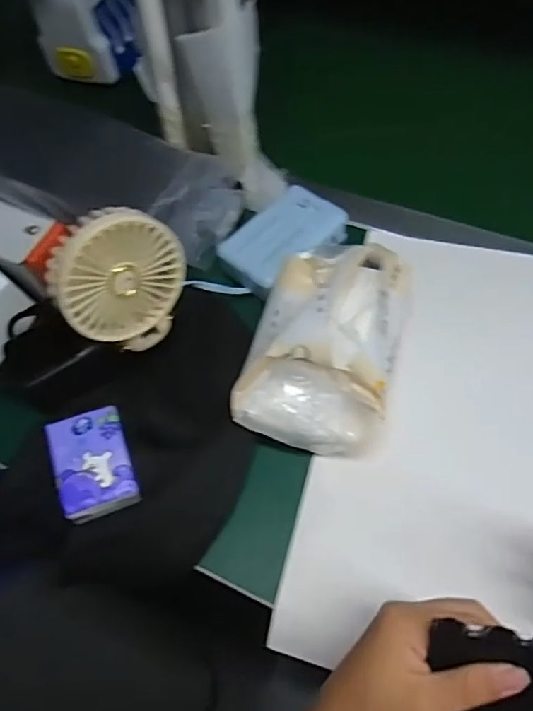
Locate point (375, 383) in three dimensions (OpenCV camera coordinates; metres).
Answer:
(0.076, 0.020, 0.393)

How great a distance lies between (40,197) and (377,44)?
2.414 ft

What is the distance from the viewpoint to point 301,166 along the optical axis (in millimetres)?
1087

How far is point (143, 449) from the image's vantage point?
881 millimetres

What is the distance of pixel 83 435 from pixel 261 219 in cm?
25.3

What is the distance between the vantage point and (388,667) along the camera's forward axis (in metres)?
0.295

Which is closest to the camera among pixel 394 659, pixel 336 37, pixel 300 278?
pixel 394 659

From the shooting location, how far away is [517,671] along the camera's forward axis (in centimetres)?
27.9

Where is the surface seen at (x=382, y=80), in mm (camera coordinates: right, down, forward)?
(210, -499, 1024)

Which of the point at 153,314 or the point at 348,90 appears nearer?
the point at 153,314

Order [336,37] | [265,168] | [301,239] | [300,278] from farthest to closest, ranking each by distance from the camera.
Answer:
1. [336,37]
2. [265,168]
3. [301,239]
4. [300,278]

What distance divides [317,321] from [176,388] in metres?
0.547

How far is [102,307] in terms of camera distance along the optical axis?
376 mm

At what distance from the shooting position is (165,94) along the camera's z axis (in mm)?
520

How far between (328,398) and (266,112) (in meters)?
0.774

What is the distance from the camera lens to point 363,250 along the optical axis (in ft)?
1.495

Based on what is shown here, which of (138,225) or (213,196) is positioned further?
(213,196)

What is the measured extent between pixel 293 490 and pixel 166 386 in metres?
0.503

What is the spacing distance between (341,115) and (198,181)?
662 mm

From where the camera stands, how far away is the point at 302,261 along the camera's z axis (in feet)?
1.546

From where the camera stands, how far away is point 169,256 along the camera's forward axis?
0.393 m

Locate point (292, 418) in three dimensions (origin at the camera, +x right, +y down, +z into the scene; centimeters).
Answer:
(1.9, 4.6, 41.3)

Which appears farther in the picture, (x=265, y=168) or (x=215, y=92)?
(x=265, y=168)
